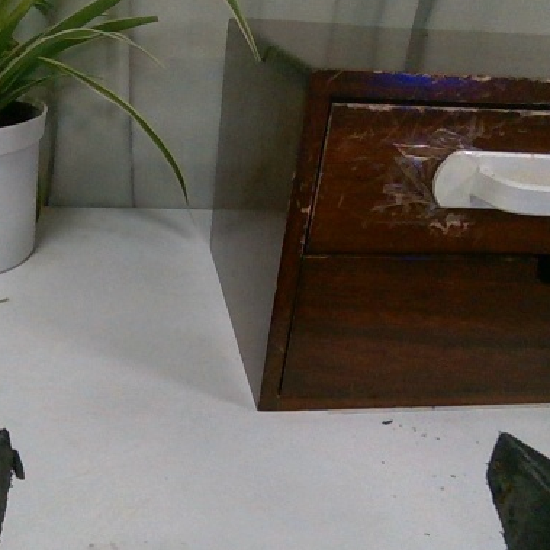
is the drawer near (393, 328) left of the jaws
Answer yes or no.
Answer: no
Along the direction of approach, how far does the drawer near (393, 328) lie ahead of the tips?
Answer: About 9.0 in, forward only.
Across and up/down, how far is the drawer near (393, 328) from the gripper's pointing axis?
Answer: It's 4.4 in right and 3.9 in down.
